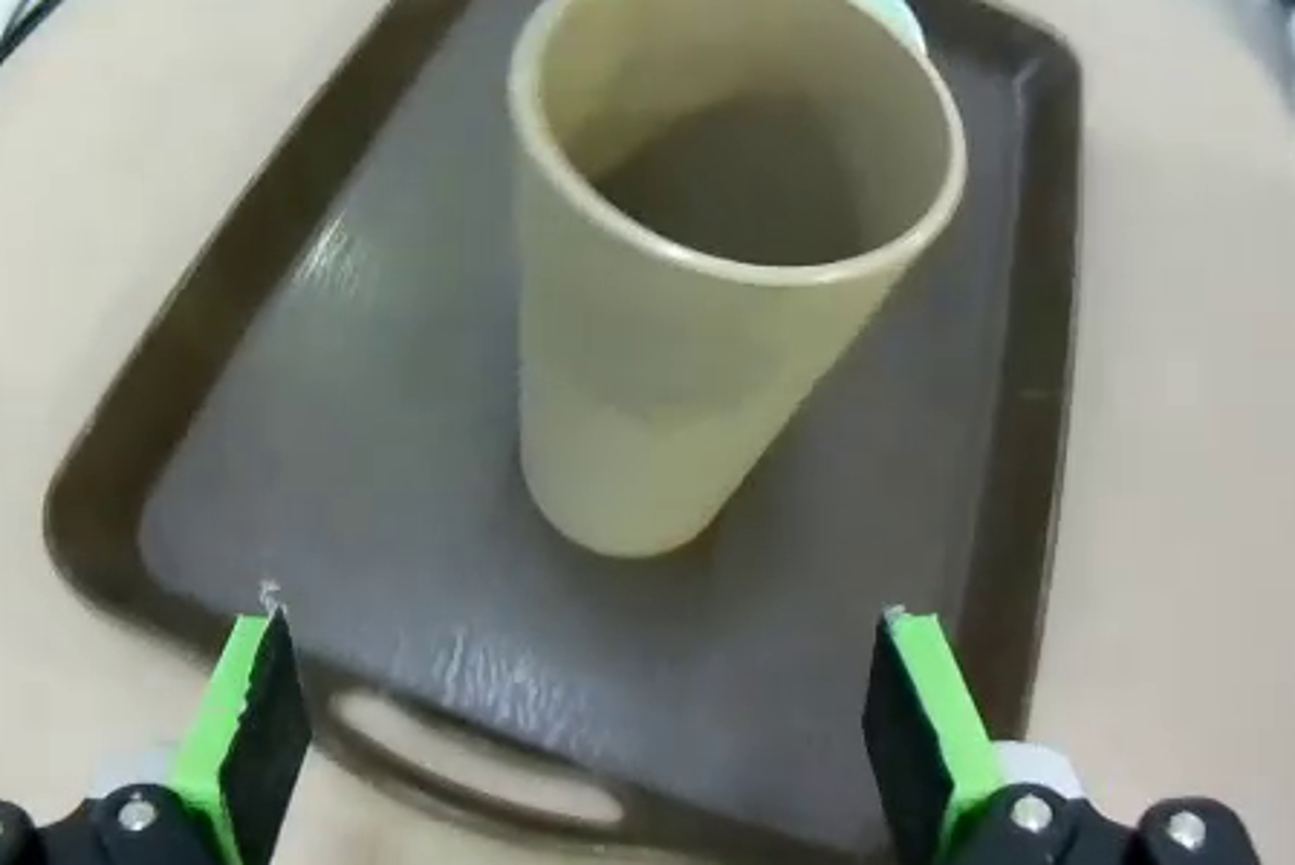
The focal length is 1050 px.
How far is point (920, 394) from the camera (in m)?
0.353
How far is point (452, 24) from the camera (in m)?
0.429
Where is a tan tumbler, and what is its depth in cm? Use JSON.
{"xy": [741, 154], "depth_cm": 25.5}
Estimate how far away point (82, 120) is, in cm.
39.2
